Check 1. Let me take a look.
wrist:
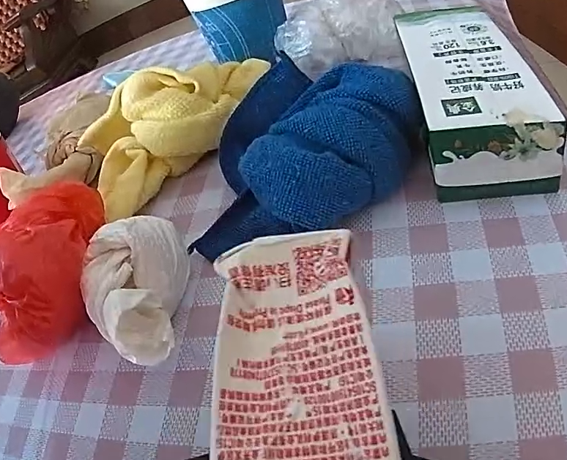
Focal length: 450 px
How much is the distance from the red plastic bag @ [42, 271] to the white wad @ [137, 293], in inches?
1.8 inches

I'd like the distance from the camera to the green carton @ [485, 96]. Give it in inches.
6.2 inches

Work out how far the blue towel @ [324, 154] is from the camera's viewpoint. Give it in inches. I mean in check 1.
6.6 inches

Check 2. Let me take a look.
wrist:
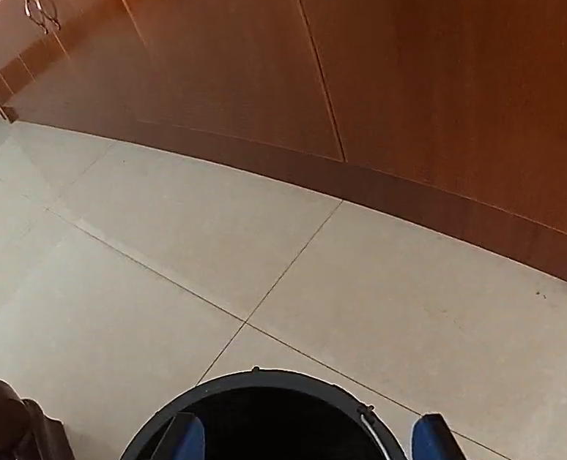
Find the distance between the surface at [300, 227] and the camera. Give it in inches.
30.7 inches

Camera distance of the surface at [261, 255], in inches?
30.1 inches

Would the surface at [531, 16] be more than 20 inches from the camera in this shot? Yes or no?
no

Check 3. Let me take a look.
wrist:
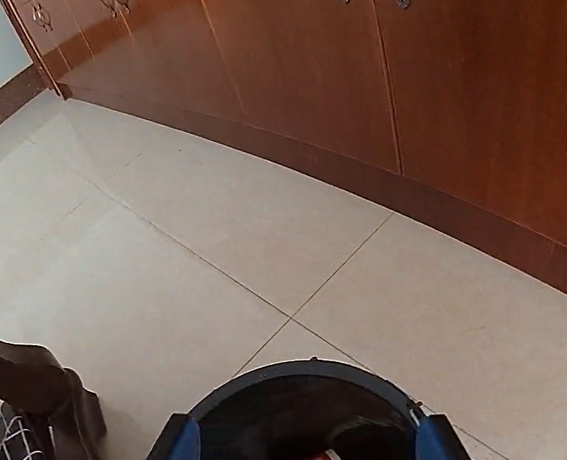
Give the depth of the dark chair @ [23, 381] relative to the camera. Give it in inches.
20.9 inches

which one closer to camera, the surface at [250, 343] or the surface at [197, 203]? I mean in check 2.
the surface at [250, 343]

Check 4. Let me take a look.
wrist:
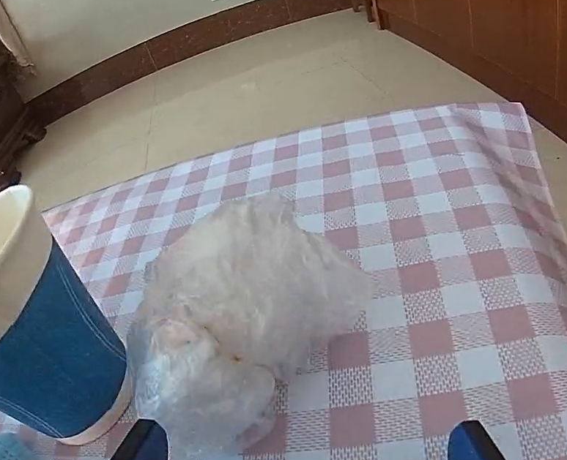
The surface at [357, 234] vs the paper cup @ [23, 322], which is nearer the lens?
the paper cup @ [23, 322]

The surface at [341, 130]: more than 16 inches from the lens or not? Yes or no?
no

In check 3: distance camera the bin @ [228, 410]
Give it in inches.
14.6 inches

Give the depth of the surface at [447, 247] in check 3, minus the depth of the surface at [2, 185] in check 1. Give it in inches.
19.3 inches

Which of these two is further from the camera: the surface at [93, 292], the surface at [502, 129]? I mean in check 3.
the surface at [93, 292]

